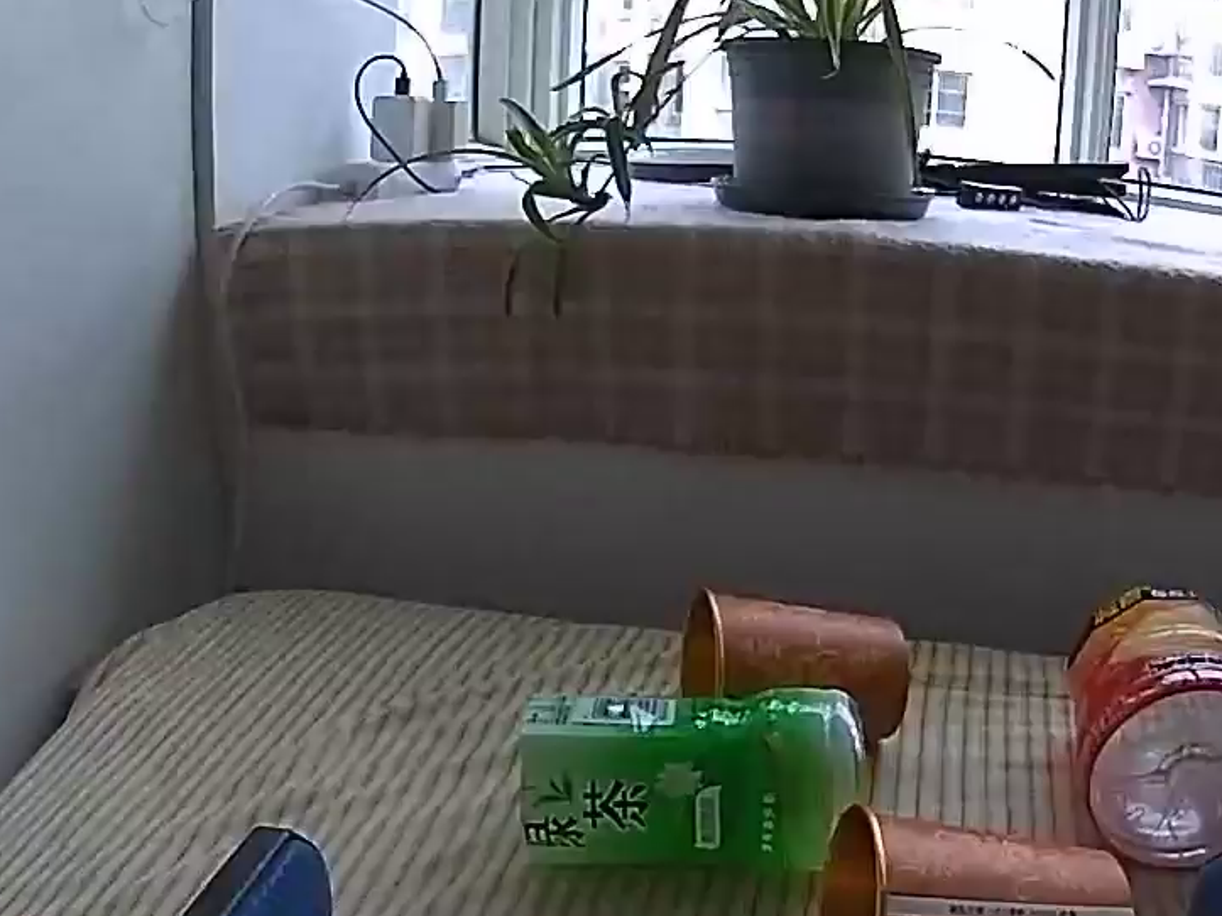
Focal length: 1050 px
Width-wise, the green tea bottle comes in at 5.7 cm.
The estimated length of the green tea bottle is 11.4 cm.
